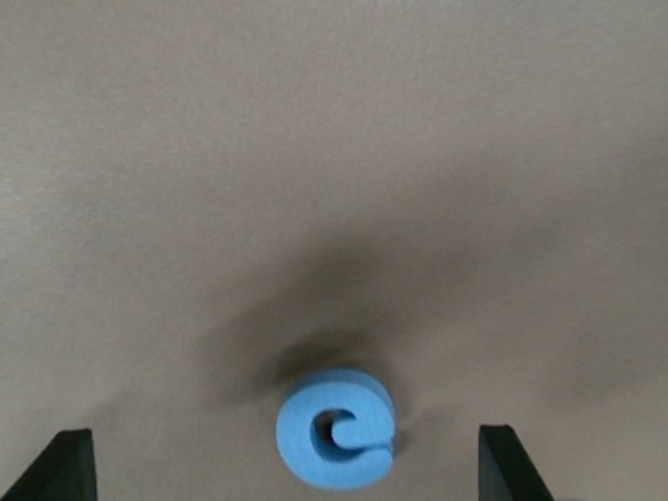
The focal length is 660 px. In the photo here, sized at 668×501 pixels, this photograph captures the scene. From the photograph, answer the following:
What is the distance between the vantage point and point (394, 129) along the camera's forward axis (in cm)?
15.7

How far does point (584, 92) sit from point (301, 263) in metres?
0.080

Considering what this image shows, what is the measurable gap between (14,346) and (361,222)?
100mm

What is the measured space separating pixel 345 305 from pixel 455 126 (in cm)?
5.3

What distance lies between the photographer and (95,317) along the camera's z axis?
17.5 centimetres

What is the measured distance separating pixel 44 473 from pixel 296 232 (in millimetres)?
76

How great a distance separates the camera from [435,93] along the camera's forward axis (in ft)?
0.506

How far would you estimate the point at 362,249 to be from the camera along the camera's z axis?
16.5 cm

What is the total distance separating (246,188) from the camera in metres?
0.163

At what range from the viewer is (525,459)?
5.20 inches

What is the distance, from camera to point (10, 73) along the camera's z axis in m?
0.159

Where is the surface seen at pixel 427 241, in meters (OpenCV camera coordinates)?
(0.023, -0.003, 0.164)

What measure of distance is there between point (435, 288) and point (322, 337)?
0.032 metres

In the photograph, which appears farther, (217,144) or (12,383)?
(12,383)

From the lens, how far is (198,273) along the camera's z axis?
170 millimetres

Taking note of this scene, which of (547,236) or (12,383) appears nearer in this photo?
(547,236)

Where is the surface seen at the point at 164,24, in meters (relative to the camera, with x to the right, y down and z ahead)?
(-0.041, -0.055, 0.154)

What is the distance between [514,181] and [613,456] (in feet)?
0.258

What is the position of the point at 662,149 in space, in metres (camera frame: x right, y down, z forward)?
(0.078, -0.024, 0.155)

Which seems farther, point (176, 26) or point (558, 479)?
point (558, 479)

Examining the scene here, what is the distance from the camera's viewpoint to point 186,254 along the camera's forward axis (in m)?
0.169
